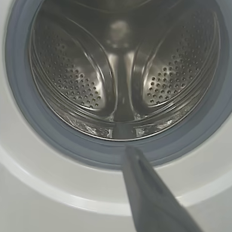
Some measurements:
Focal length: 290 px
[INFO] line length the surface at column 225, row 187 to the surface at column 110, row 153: 0.179 m
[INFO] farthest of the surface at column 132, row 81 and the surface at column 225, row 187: the surface at column 132, row 81
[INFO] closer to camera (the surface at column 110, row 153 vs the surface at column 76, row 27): the surface at column 110, row 153
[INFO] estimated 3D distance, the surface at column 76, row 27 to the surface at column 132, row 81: 0.199 m
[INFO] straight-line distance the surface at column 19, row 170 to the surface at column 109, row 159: 0.151 m
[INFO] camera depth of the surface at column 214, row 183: 0.478 m
